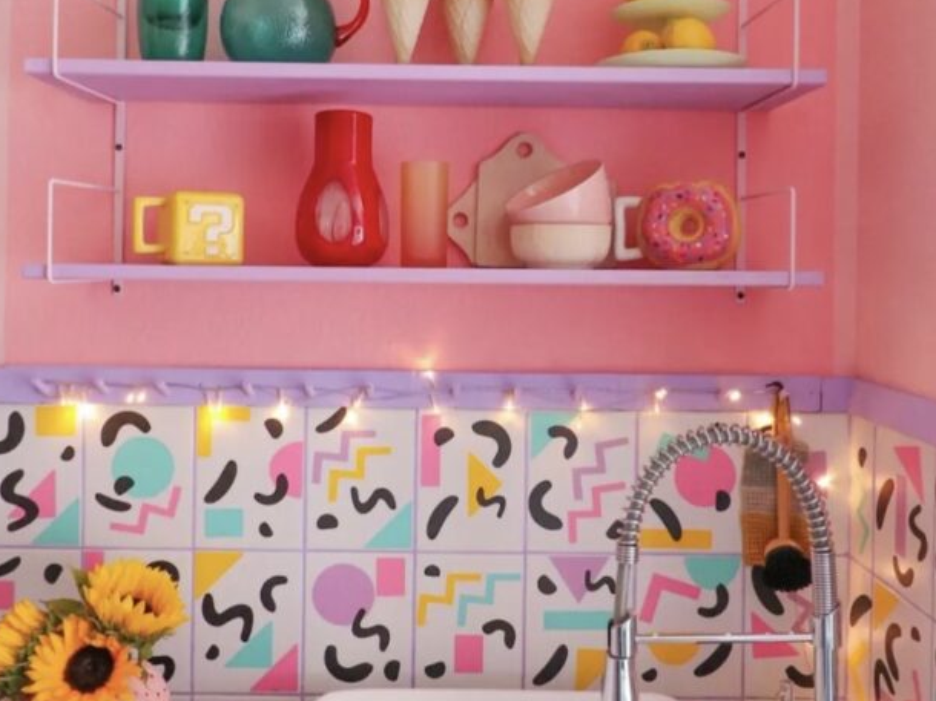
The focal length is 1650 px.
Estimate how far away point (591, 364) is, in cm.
218.6
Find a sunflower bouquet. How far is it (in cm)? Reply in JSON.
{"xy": [82, 643], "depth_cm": 193.2}
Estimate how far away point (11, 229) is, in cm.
217.1
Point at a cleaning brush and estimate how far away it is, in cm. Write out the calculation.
Position in the image: (783, 545)
Edges: (781, 393), (786, 591)
Apparent size = sqrt((786 - 781)^2 + (591 - 393)^2) = 198 px
Real size: about 24.6 cm
Distance from the camera = focal length * real size / apparent size = 1650 * 24.6 / 198 = 205.0 cm
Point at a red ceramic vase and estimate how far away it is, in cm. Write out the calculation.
Position in the image: (341, 195)
Edges: (341, 264), (342, 112)
Apparent size = sqrt((342 - 341)^2 + (264 - 112)^2) = 152 px
Real size: about 18.4 cm
Distance from the camera = focal length * real size / apparent size = 1650 * 18.4 / 152 = 199.7 cm
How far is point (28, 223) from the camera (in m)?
2.17
